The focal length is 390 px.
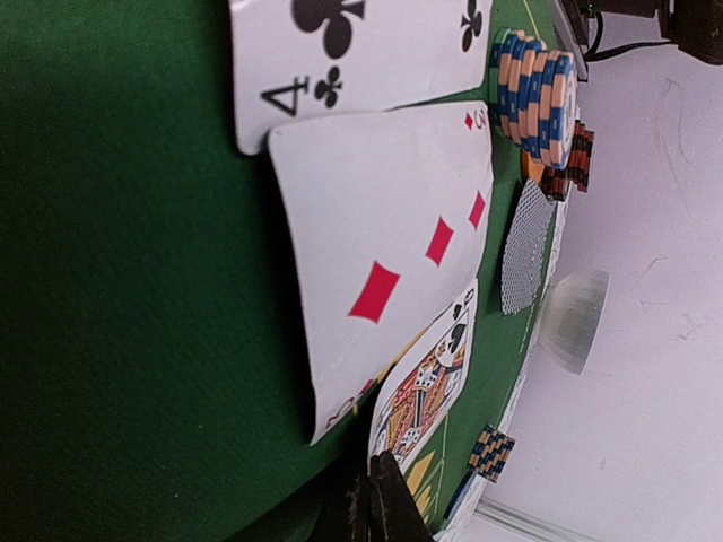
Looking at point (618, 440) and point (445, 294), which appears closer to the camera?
point (445, 294)

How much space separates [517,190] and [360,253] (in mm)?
125

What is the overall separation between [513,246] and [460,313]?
0.167 feet

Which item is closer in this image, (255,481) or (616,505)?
(255,481)

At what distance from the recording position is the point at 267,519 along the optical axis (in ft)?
0.223

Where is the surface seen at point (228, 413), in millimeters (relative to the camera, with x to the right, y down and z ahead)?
(-20, 22, 53)

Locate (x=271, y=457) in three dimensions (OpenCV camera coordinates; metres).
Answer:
(-0.017, 0.035, 0.064)

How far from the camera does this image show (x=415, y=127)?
0.234 ft

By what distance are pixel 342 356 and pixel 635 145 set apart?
48.1cm

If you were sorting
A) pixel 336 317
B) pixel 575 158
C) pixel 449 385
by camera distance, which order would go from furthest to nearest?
pixel 575 158, pixel 449 385, pixel 336 317

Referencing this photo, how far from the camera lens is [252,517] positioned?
0.209ft

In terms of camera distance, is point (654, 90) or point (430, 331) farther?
point (654, 90)

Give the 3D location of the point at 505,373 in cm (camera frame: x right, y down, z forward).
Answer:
(10.7, 7.9, 27.1)

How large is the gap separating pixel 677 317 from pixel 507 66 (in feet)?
1.568

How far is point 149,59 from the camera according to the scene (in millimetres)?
31

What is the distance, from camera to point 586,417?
48.3 centimetres

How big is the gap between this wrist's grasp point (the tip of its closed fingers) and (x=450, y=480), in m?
0.168

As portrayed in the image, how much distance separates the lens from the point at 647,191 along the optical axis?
37.6 cm

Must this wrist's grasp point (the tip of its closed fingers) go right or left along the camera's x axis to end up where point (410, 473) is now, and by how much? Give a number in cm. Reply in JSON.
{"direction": "right", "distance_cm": 1.8}

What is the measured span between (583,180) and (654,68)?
0.315 m

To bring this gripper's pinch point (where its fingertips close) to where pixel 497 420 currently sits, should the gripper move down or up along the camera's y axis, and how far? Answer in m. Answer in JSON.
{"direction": "down", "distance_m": 0.090}

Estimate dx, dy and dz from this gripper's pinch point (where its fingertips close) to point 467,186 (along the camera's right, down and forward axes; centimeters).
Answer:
(2.5, -7.3, 0.1)

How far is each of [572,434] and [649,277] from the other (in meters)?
0.271

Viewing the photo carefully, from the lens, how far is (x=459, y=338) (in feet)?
0.442

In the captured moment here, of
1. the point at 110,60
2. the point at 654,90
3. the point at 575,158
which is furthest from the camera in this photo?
the point at 654,90

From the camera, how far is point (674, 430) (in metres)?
0.398

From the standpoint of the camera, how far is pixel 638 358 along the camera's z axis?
423mm
